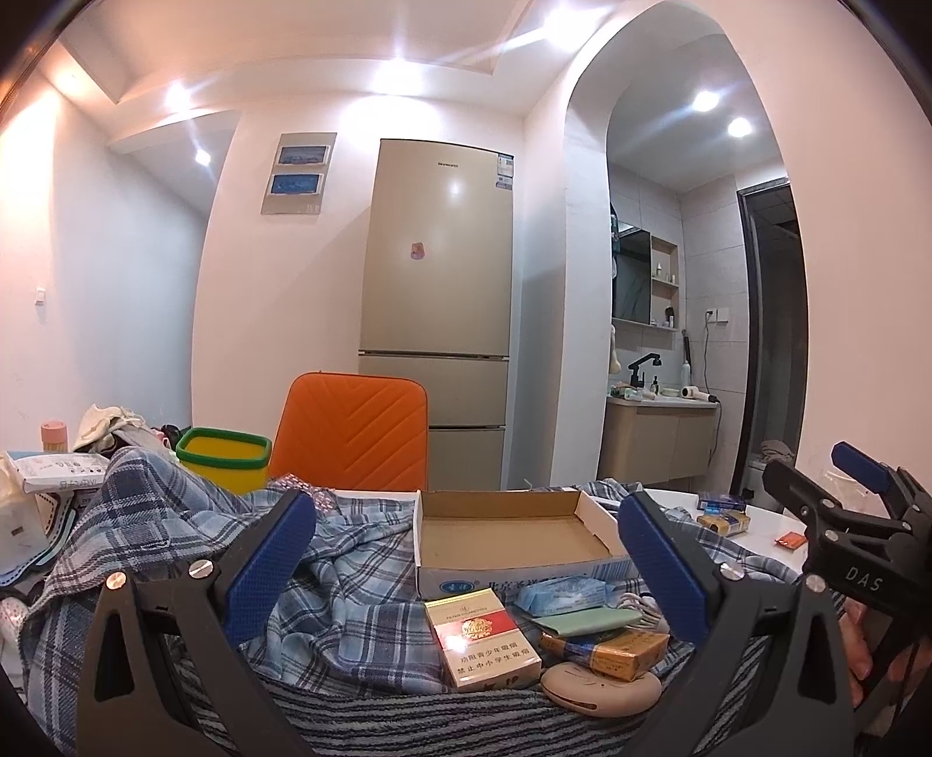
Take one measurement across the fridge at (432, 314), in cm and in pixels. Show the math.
Actual span ≈ 51.2 cm
Edge pixels: (362, 312), (509, 318)
Span in the image = √((509 - 362)² + (318 - 312)²) = 147 px
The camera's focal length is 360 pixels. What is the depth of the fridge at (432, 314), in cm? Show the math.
Depth = focal length × actual span / span in the image = 360 × 51.2 / 147 = 125.4 cm
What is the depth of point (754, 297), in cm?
154.7
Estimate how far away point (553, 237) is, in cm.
146.3
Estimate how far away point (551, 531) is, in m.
0.45
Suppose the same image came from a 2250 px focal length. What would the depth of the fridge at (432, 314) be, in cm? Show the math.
Depth = focal length × actual span / span in the image = 2250 × 51.2 / 147 = 783.7 cm
